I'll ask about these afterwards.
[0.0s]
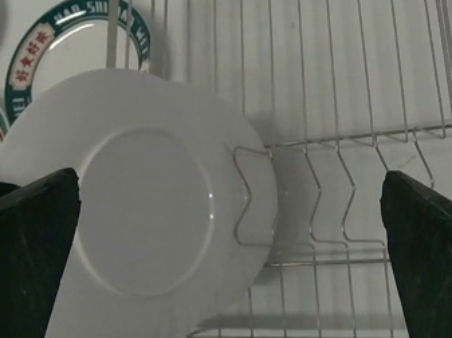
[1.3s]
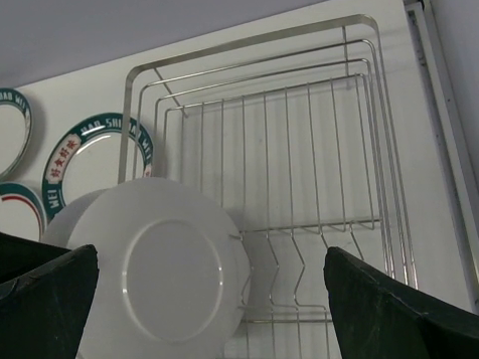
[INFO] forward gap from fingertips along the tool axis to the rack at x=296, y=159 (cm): 29
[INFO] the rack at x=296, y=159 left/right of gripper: right
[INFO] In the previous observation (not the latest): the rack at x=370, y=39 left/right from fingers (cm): right: 12
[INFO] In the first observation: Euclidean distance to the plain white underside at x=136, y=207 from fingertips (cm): 21
